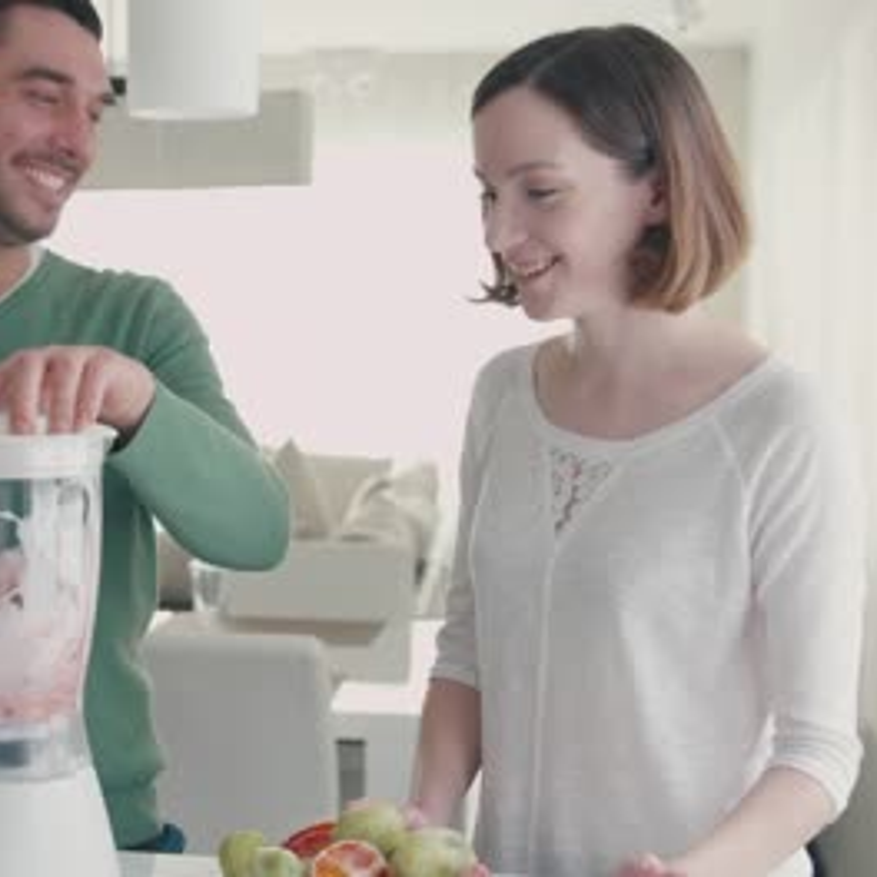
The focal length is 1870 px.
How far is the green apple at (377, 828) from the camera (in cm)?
124.9
